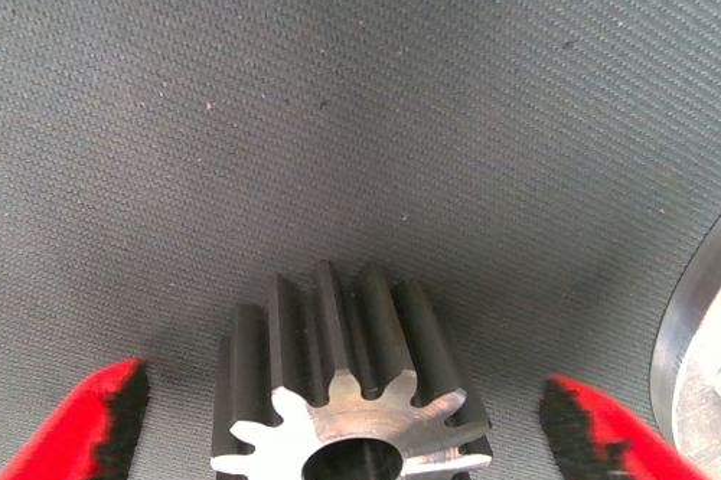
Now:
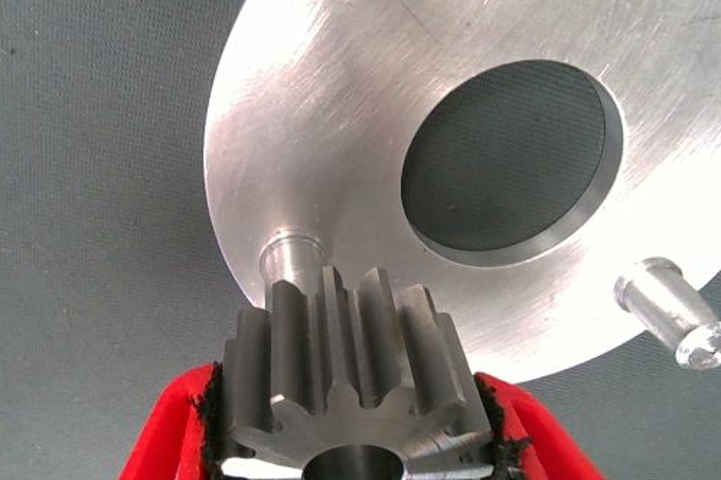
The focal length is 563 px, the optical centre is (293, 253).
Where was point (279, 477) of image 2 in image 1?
moved
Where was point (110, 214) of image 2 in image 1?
[551, 277]
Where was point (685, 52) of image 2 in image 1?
out of view
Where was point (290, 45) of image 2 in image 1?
out of view
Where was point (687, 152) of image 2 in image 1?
out of view
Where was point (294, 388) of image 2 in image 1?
on the gripper
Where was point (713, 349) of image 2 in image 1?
out of view
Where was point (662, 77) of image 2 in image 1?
out of view
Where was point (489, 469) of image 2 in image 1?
on the gripper
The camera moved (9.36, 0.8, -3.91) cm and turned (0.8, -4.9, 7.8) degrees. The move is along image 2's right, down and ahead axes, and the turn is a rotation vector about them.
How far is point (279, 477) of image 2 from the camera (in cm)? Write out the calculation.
In image 1: it moved, so can't triangulate
Estimated depth: about 8.3 cm
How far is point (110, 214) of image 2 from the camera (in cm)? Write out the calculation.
In image 1: (551, 277)
Lens distortion: small
With the camera's turn undone = (551, 277) rotated by (-0.8, 4.9, -7.8) degrees = (613, 246)
Shift in x = 613 - 110 = 503 px
Pixels from centre = 613 - 293 = 320 px
Depth = (focal length * move right - pixels from centre * move ahead) / shift = (563 * 9.36 - 320 * (-3.91)) / 503 = (5269.68 - (-1251.2)) / 503 = 6520.88 / 503 = 13.0 cm
